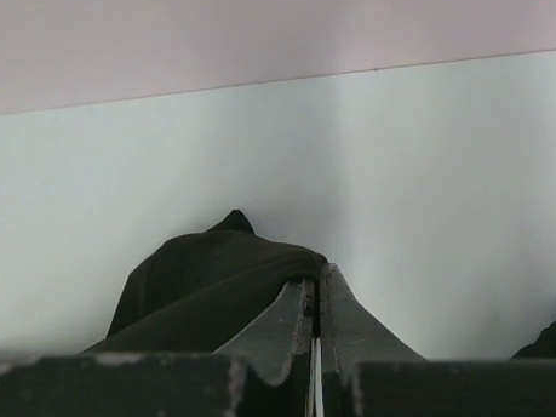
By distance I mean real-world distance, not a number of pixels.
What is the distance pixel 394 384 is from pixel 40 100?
0.41 metres

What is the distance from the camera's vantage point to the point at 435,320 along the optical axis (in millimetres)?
299

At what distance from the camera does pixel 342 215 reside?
12.82 inches

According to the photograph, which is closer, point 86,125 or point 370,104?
point 370,104

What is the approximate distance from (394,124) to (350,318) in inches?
10.05

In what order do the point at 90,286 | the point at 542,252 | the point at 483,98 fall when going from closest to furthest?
the point at 542,252
the point at 483,98
the point at 90,286

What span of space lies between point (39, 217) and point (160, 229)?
0.10 meters

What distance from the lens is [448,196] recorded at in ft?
1.02

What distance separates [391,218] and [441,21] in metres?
0.13

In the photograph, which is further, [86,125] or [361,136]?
[86,125]

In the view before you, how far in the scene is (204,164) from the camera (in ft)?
1.17

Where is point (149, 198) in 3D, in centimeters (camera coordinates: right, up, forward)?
(-9.4, 0.8, 36.0)

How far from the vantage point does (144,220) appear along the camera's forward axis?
0.36 m

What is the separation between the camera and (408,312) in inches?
11.95

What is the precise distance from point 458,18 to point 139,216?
0.839 feet

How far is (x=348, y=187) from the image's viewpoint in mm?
328

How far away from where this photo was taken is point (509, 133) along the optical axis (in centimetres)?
31.0

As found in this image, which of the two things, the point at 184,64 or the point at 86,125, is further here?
the point at 86,125

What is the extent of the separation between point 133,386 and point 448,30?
310 mm

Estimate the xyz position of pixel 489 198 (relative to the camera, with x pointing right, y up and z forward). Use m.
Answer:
(0.142, 0.007, 0.305)

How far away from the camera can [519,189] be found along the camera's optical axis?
30.2cm

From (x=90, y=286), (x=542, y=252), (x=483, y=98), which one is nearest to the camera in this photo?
(x=542, y=252)

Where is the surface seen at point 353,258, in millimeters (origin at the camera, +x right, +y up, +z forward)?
(51, -34, 319)
